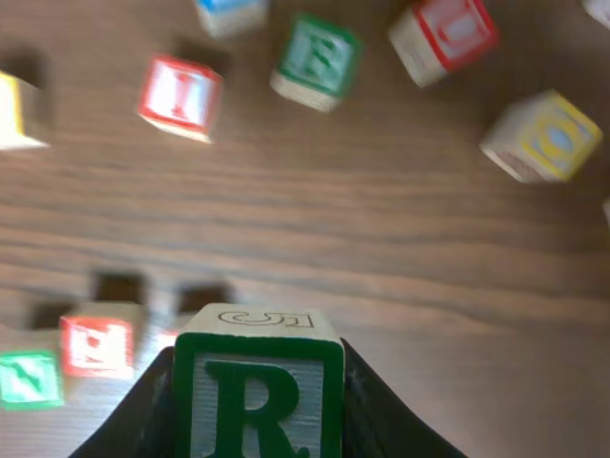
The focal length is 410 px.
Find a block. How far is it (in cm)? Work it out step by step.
Location: (258, 367)
Opposite edges: (173, 381), (343, 381)
Span in pixels = 343 - 173 = 170 px
True span ≈ 3.1 cm
Depth = focal length · true span / span in pixels = 410 · 3.1 / 170 = 7.5 cm
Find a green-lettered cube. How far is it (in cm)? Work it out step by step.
Location: (27, 369)
Opposite edges: (26, 352), (30, 409)
Span in pixels = √((30 - 26)² + (409 - 352)²) = 57 px
True span ≈ 2.9 cm
Depth = focal length · true span / span in pixels = 410 · 2.9 / 57 = 20.9 cm
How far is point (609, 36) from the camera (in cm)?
22.0
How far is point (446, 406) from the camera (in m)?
0.236
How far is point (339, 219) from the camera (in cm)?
22.7
